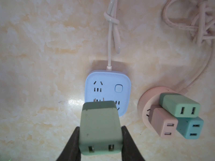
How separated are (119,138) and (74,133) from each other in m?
0.041

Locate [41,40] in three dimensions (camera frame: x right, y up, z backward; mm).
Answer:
(-144, 81, -185)

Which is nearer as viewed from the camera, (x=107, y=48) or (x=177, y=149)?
(x=107, y=48)

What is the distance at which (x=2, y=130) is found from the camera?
236 mm

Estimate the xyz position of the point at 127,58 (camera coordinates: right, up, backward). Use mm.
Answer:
(43, 47, -207)

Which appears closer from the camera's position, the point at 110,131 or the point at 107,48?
the point at 110,131

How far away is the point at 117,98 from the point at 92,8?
17.9 centimetres

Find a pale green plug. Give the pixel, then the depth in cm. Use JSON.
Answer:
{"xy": [100, 125], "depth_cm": 8.6}

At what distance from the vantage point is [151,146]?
0.912 ft

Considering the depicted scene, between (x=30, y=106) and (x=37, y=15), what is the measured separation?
0.205 m

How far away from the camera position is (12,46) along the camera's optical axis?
0.184 meters

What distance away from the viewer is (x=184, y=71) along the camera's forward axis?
0.224 m

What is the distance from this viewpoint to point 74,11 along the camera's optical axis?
177 mm

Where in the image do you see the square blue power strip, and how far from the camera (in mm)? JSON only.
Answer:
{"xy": [107, 89], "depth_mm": 191}

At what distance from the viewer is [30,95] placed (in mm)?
215

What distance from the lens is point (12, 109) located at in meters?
0.221

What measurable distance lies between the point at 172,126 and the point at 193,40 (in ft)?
0.530

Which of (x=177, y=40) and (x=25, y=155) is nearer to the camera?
(x=177, y=40)

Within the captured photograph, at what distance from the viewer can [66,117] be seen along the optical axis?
0.237 m
